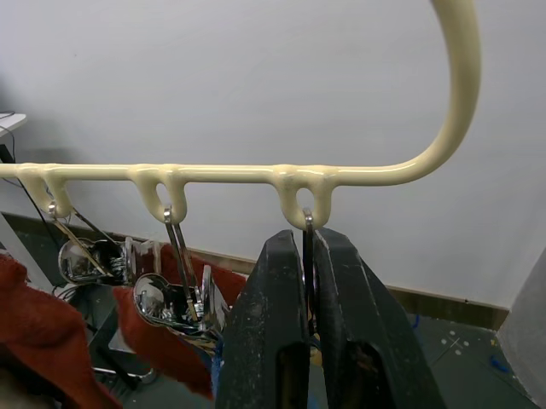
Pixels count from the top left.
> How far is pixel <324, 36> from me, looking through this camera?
~64.6cm.
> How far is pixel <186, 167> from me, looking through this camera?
~10.8cm.
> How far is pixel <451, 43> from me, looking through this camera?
~7.1cm.
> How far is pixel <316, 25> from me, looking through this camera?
~63.9cm.
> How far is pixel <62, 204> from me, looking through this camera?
~12.3cm.
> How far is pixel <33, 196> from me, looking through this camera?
~12.3cm.
